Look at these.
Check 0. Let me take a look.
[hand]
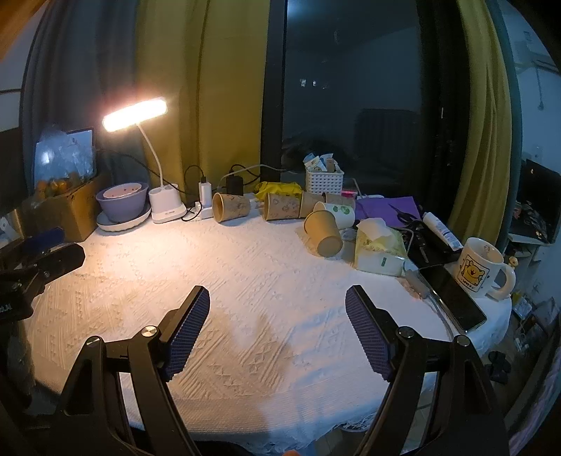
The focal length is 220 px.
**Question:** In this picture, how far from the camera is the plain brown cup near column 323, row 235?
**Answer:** 39.2 cm

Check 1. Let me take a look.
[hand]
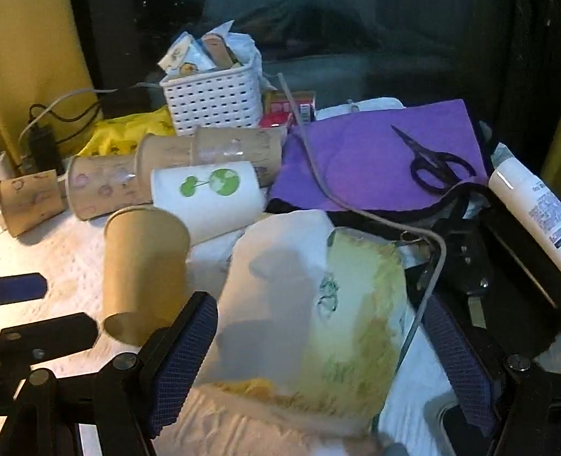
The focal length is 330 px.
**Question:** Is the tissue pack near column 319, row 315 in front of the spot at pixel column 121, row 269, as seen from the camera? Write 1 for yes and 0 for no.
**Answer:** 1

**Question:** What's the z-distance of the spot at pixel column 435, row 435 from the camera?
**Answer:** 13.4 cm

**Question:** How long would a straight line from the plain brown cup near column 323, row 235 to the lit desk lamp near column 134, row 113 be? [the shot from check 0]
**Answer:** 46.6 cm

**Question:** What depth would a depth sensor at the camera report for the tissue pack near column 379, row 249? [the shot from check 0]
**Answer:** 33.8 cm

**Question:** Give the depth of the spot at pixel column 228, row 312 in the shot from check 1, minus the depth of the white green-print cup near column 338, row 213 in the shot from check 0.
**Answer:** -31.8 cm

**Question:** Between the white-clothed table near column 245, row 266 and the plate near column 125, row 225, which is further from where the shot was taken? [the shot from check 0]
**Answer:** the plate

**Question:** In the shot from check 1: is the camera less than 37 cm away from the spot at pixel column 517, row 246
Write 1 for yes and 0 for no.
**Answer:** 1

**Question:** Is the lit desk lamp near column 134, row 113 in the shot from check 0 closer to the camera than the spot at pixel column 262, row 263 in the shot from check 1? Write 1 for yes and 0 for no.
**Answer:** 0

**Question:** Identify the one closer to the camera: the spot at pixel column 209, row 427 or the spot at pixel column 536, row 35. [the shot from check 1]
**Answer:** the spot at pixel column 209, row 427

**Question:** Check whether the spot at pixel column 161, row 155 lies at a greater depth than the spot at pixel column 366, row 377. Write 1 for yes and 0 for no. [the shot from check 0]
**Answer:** 1

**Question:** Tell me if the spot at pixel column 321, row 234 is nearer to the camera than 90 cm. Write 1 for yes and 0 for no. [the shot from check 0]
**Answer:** 1

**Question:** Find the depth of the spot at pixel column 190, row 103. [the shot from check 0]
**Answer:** 47.7 cm

